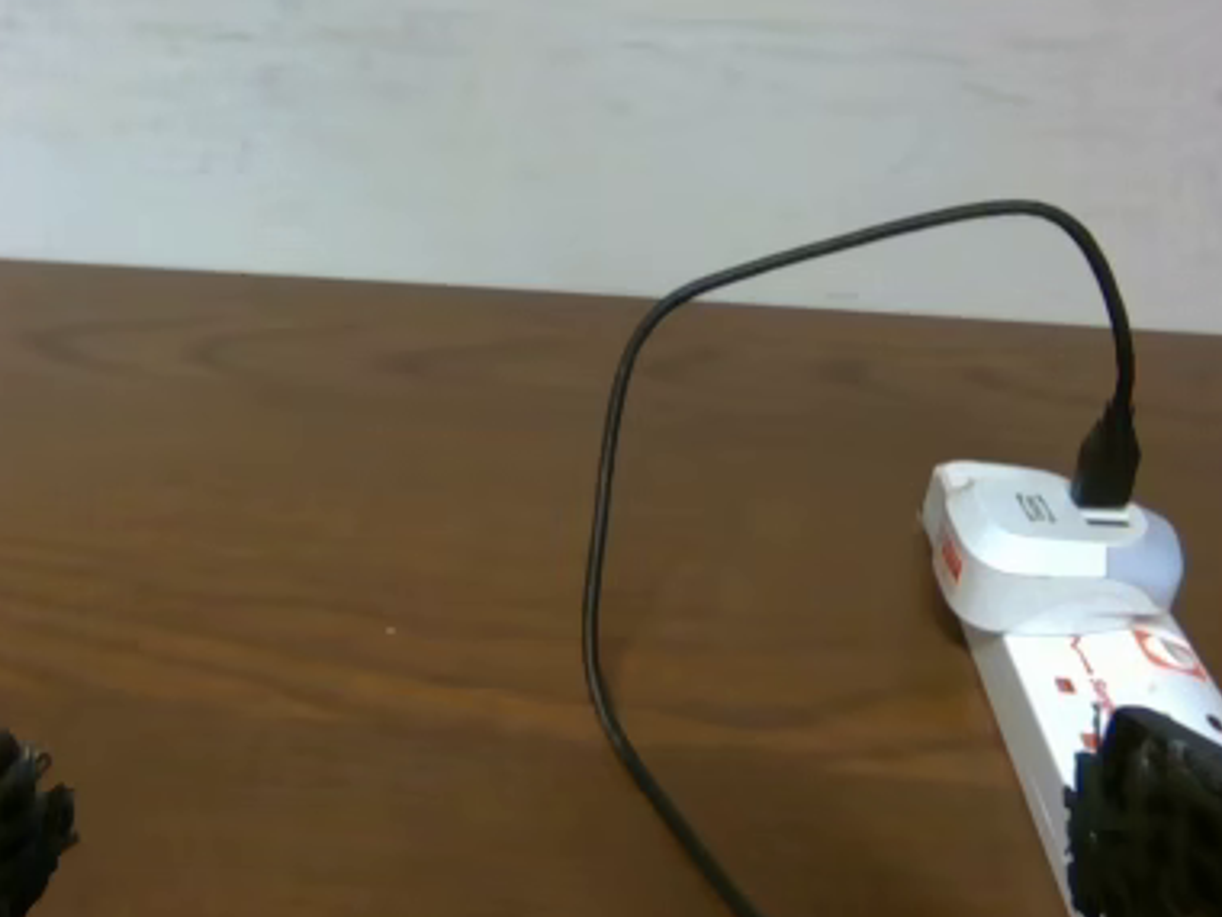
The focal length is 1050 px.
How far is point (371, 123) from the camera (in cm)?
58.1
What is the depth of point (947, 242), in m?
0.584
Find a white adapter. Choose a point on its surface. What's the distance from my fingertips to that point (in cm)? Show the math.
Where the fingertips would meet: pixel (538, 822), depth ≈ 9.5 cm
White adapter: pixel (1059, 574), depth ≈ 32.7 cm
Ahead = object depth - fingertip depth = 32.7 - 9.5 = 23.2 cm
Right of the fingertips ≈ 16.4 cm
Down from the fingertips ≈ 0.8 cm
Straight-line distance = √(ahead² + right² + down²) = √(23.2² + 16.4² + 0.8²) = 28.4 cm
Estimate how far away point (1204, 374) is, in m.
0.538
